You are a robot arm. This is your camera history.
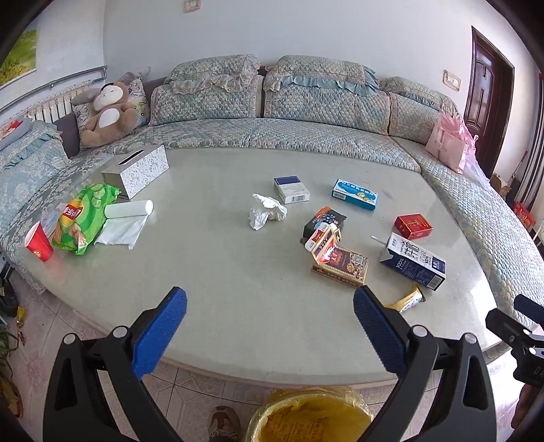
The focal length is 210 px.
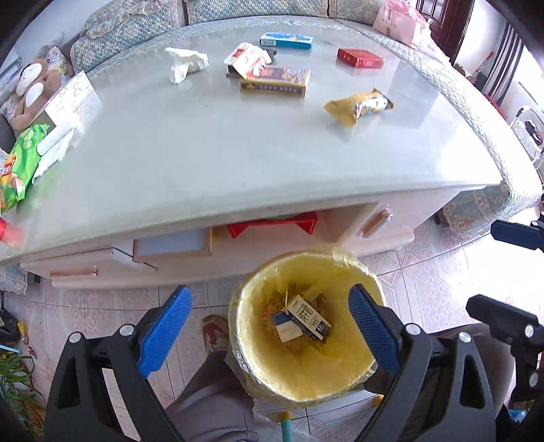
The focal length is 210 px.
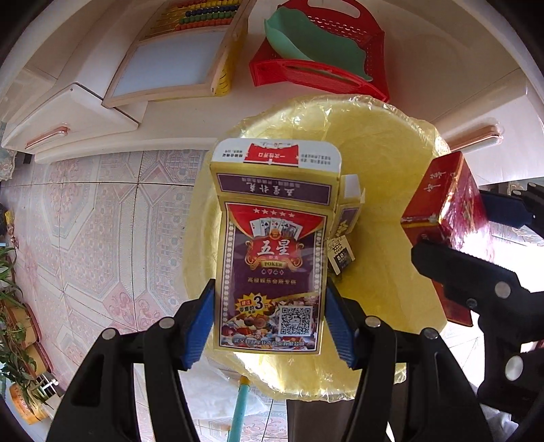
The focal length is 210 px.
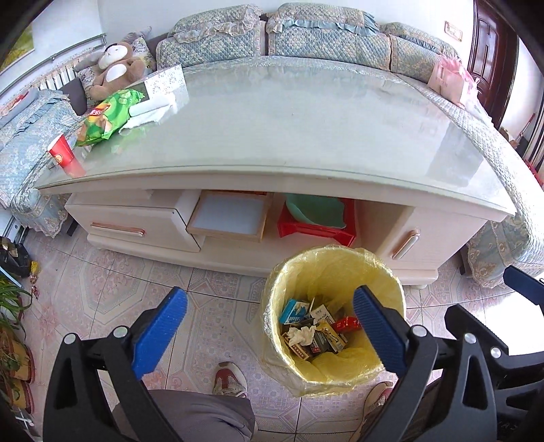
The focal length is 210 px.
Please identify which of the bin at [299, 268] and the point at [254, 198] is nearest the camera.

It's the bin at [299, 268].

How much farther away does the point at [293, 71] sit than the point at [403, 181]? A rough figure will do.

The gap is 0.34 meters.

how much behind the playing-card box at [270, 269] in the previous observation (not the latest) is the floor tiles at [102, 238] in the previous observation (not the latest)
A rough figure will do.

It's 0.34 meters farther away.

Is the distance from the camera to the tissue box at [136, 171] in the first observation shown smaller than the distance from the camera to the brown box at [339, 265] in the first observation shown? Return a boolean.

False

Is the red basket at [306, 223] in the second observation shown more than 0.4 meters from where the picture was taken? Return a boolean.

True

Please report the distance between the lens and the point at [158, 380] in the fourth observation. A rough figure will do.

0.45 meters from the camera.

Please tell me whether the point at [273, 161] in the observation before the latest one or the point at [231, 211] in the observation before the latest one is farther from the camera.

That would be the point at [231, 211] in the observation before the latest one.

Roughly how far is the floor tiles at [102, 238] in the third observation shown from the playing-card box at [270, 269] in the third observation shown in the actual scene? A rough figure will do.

Just about 0.57 meters.

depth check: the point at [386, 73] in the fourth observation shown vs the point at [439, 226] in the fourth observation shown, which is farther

That would be the point at [386, 73] in the fourth observation shown.

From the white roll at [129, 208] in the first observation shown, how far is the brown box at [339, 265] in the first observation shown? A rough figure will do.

Just about 0.47 meters.

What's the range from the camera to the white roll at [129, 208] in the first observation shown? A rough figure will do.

Looks like 0.41 meters.

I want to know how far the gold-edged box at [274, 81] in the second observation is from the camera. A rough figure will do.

Close to 0.22 meters.

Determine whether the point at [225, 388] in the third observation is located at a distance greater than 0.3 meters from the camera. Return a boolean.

True

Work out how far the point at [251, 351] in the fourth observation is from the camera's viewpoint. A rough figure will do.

I'd estimate 0.52 meters.

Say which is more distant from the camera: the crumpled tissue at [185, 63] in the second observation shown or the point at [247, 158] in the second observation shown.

It's the crumpled tissue at [185, 63] in the second observation shown.

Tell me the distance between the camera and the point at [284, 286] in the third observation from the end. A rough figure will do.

Estimated at 0.47 meters.

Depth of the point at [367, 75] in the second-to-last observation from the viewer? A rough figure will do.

Roughly 0.25 meters.

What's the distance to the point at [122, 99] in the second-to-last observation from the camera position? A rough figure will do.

Looks like 0.20 meters.

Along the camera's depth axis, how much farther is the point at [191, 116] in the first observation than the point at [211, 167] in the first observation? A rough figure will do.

Something like 0.72 meters.

